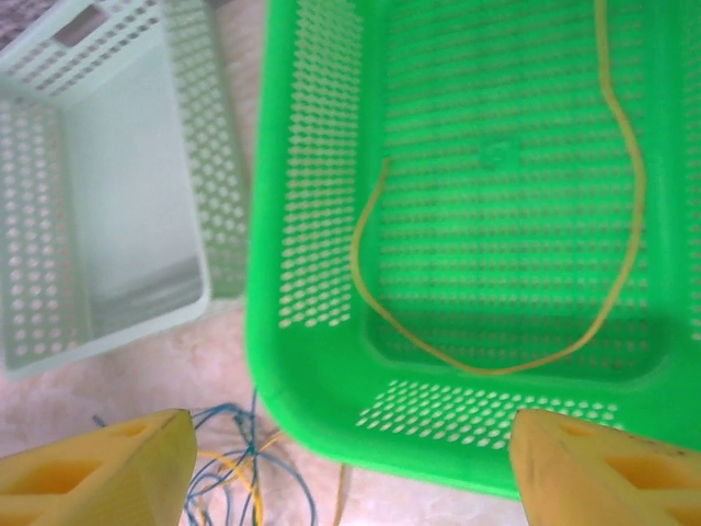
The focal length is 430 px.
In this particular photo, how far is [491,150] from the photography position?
11.67 inches

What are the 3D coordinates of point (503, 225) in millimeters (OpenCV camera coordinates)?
(102, -28, 288)

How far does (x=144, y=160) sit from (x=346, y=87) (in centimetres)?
25.5

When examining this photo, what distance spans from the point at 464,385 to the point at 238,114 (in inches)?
12.22

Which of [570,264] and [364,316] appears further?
[364,316]

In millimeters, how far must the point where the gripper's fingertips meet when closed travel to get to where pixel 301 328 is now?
184

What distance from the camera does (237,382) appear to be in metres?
0.374

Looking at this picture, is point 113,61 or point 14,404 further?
point 14,404

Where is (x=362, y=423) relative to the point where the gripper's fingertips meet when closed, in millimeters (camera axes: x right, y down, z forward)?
(5, 50, 141)

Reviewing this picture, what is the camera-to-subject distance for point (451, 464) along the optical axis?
19.9cm

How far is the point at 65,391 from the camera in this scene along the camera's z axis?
471 millimetres

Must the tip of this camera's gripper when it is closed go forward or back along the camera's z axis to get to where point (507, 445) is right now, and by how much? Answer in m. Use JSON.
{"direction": "forward", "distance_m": 0.112}

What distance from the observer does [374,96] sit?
13.17 inches

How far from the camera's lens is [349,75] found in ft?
1.042

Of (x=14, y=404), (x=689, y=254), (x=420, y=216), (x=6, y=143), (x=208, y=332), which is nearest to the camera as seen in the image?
(x=689, y=254)

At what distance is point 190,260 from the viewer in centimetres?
40.8

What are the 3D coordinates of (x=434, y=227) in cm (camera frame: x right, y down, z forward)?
(6.0, -2.9, 30.9)

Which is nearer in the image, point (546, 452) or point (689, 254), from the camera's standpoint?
point (546, 452)

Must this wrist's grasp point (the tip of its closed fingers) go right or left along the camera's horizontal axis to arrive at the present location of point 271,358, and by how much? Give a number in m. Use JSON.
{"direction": "left", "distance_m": 0.047}

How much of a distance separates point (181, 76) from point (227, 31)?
12.0 centimetres

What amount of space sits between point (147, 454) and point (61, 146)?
21.64 inches

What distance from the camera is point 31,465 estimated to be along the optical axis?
68mm

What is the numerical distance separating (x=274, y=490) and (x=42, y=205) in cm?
38.1

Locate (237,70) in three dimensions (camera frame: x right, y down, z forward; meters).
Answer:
(-0.109, -0.189, 0.410)

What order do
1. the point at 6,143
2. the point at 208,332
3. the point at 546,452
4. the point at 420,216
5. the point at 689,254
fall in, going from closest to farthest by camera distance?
the point at 546,452, the point at 689,254, the point at 420,216, the point at 208,332, the point at 6,143

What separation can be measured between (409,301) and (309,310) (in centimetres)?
7.5

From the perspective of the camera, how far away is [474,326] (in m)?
0.290
